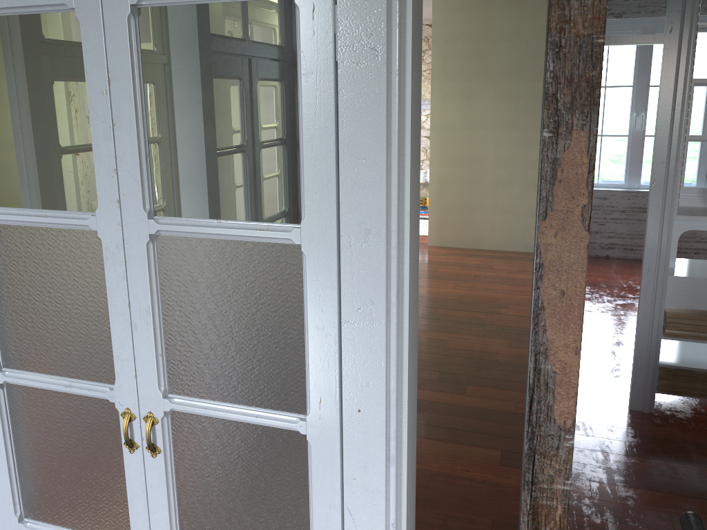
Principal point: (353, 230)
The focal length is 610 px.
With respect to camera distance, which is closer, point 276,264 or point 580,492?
point 276,264

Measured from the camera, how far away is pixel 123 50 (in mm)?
1280

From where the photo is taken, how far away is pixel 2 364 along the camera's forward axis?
1.60 meters

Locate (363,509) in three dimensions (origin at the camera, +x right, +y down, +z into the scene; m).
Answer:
(0.02, 0.60, 1.32)

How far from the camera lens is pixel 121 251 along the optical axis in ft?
4.56

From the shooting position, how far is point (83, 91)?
135 cm

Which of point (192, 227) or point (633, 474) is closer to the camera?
point (192, 227)

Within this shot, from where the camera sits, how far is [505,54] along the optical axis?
7047 millimetres

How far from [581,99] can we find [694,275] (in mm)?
3199

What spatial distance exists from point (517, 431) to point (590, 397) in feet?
2.27

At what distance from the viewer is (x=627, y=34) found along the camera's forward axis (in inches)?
132

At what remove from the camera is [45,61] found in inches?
53.7

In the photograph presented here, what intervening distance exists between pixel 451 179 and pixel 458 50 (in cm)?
153

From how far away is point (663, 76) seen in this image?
3.29m

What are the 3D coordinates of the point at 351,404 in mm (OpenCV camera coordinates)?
(-5, 362, 1279)

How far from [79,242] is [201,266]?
0.33 m

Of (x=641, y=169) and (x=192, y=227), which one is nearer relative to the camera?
(x=192, y=227)

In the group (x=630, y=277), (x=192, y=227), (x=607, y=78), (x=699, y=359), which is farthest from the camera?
(x=607, y=78)

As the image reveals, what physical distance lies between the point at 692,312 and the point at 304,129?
322 cm

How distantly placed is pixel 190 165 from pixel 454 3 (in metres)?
6.49

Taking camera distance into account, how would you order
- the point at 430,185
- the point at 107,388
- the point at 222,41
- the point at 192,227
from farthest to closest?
1. the point at 430,185
2. the point at 107,388
3. the point at 192,227
4. the point at 222,41

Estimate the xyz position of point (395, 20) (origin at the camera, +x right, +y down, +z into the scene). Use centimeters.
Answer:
(8, -38, 110)

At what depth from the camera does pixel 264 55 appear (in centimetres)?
120
